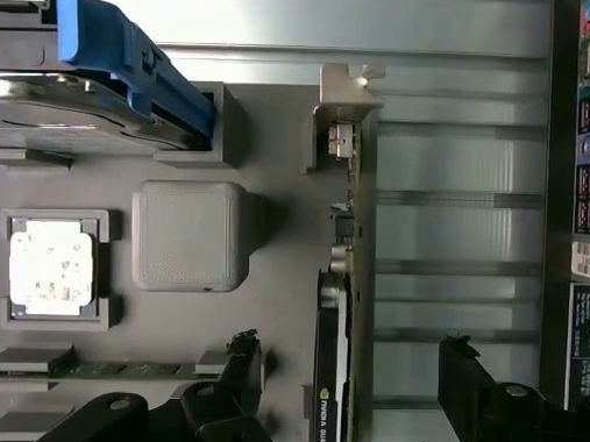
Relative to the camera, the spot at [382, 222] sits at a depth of 25.9 cm.
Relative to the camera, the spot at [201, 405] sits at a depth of 10.1 cm.
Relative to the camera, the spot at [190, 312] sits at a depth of 26.1 cm.
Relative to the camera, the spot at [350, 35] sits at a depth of 25.5 cm.
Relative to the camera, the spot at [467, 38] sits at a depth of 25.1 cm.
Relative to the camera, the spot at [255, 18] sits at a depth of 25.8 cm.
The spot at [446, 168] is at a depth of 25.6 cm.
